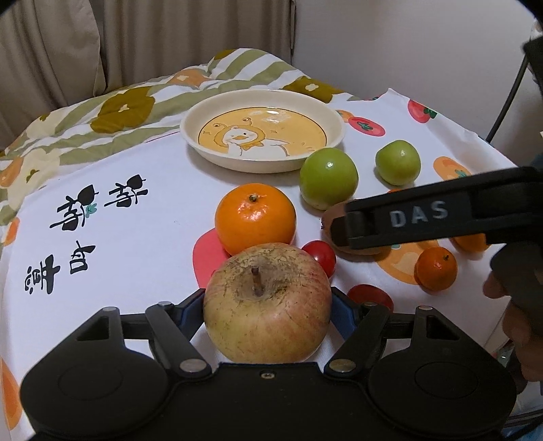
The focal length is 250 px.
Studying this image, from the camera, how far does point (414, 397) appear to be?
4.3cm

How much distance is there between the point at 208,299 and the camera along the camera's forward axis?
0.123 meters

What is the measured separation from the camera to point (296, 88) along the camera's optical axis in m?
0.841

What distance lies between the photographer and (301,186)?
218 mm

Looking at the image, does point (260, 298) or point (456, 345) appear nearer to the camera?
point (456, 345)

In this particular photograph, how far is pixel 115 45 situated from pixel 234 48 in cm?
64.6

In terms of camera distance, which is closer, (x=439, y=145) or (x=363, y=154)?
(x=363, y=154)

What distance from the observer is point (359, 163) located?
28.6cm

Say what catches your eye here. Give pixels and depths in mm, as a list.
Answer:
- apple (268, 302): 110 mm

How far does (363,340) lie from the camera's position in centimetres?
7.3

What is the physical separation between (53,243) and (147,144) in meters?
0.183

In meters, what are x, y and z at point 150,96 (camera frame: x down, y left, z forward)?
(-0.478, 0.403, 0.707)

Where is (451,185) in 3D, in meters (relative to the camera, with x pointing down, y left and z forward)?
(-0.017, -0.062, 0.067)

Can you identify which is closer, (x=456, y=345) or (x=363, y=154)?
(x=456, y=345)

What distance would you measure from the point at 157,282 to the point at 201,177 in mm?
124

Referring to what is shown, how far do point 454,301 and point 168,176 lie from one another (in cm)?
31.3

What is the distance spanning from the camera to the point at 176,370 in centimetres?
5.7

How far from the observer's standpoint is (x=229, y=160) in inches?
8.94
